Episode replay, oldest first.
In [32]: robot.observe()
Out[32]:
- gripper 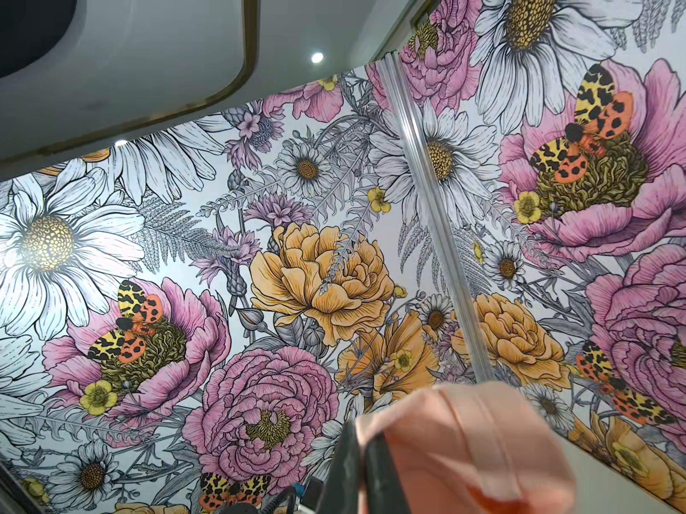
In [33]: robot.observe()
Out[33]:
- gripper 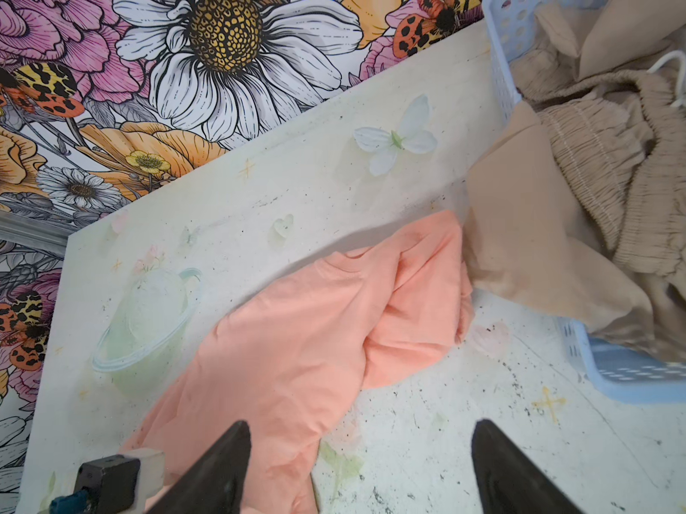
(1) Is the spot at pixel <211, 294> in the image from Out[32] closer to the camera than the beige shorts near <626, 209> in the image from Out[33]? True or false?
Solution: false
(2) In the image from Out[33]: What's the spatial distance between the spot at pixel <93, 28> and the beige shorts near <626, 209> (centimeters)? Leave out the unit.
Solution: 56.4
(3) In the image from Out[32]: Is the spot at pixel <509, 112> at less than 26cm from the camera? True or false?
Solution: false
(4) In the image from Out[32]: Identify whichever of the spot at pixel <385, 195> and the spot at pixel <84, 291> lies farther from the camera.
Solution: spot at pixel <385, 195>
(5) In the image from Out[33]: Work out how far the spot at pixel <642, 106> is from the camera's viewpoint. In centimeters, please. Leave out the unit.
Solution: 20.3
